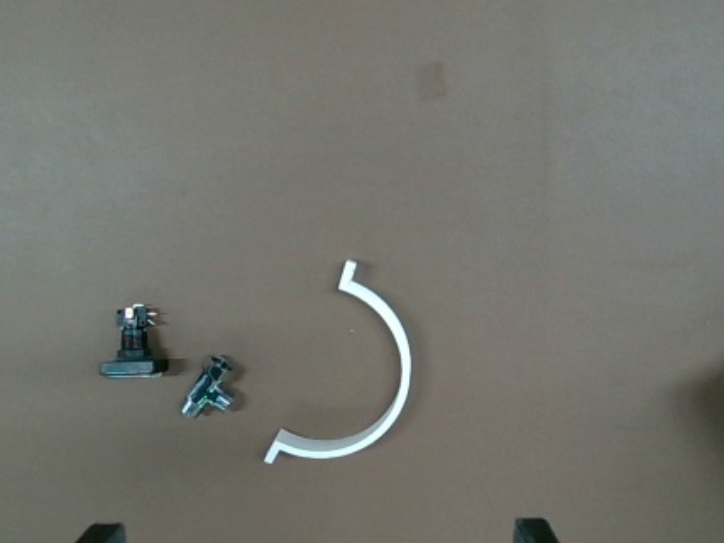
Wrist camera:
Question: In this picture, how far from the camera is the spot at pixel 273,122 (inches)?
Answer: 22.4 inches

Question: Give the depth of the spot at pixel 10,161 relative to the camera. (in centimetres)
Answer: 59.0 centimetres

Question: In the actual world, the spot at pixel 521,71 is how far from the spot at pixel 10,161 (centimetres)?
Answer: 45.6 centimetres

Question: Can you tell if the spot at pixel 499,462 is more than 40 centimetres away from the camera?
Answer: Yes

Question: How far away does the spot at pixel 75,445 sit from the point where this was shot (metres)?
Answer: 0.612 metres

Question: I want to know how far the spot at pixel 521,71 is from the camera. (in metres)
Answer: 0.548 metres

